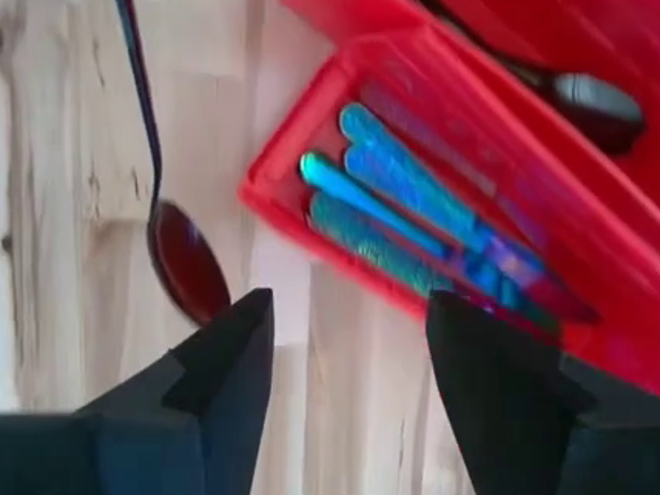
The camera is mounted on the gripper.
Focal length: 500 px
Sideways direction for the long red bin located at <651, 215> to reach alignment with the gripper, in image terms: left.
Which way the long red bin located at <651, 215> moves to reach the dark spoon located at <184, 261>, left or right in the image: left.
